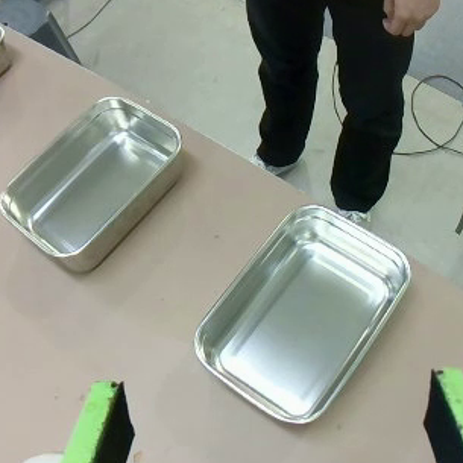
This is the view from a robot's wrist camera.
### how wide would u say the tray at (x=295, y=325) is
About 0.132 m.

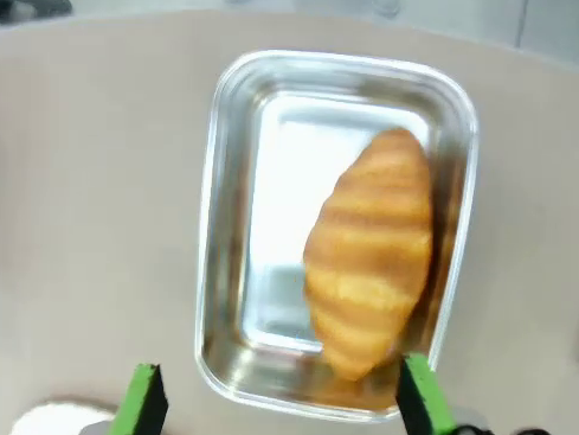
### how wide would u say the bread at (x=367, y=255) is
About 0.067 m.

